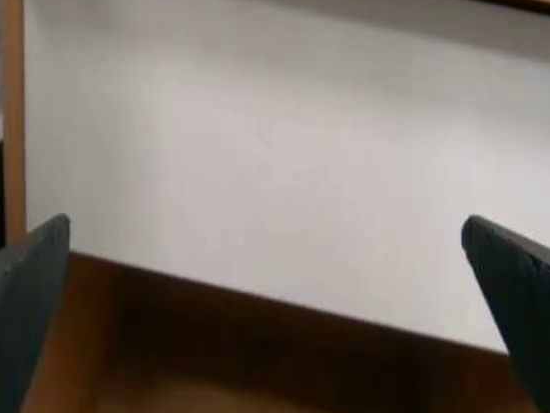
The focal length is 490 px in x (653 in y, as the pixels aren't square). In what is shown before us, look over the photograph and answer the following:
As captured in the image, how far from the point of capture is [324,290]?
292 mm

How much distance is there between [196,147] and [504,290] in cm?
18.6

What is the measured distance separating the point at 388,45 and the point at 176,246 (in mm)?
143

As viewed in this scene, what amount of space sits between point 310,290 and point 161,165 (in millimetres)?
103

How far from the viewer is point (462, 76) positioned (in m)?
0.25

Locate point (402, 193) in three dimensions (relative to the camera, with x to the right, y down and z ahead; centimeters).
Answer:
(6.7, -0.5, 27.2)

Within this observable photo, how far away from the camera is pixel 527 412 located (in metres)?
0.40

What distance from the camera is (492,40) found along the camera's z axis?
0.812ft

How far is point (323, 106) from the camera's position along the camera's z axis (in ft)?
0.85

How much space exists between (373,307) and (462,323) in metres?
0.05

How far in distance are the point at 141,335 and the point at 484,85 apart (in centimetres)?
45.4

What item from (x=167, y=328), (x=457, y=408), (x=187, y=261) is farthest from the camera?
(x=167, y=328)

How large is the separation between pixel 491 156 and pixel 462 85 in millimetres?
33

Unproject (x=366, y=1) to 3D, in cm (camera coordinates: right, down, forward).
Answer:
(4.3, -7.4, 24.3)

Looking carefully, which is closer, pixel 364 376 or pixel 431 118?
pixel 431 118

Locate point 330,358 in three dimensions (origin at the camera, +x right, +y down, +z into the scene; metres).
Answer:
(0.069, 0.145, 0.632)

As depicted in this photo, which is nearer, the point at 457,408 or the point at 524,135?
the point at 524,135

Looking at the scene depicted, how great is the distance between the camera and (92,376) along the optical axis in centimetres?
48.4

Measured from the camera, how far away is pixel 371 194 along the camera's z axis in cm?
27.3

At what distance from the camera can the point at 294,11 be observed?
0.805ft

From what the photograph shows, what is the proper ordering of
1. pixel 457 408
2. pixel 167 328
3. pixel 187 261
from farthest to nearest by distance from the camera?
1. pixel 167 328
2. pixel 457 408
3. pixel 187 261

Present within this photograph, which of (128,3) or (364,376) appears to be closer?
(128,3)

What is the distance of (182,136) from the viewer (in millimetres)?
266
